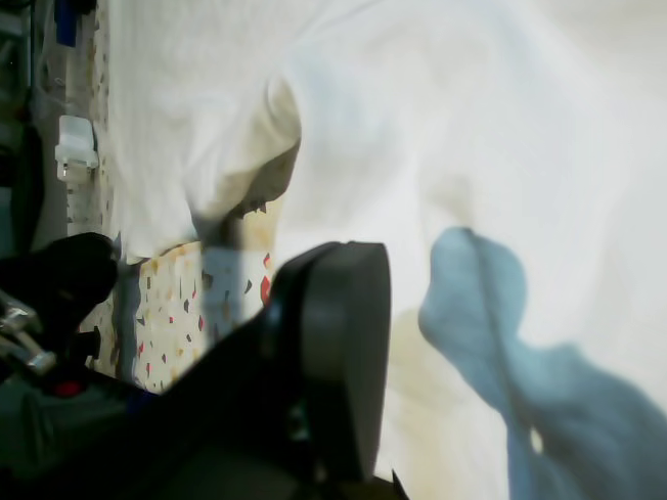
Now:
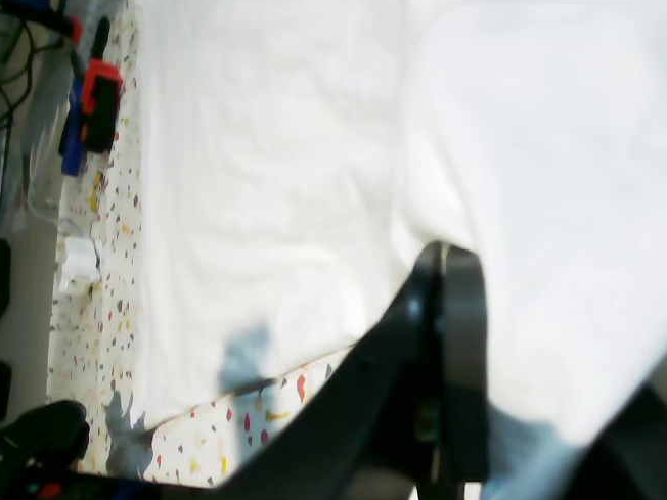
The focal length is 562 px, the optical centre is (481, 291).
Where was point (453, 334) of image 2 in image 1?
moved
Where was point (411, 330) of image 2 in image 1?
on the gripper
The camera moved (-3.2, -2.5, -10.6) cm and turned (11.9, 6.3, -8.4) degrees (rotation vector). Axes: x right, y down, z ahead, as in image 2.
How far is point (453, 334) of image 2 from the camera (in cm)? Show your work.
Same point in image 1: it moved, so can't triangulate
Depth ≈ 9.0 cm
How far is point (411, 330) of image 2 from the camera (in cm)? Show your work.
Same point in image 1: it moves with the camera, so can't triangulate
Depth ≈ 8.9 cm
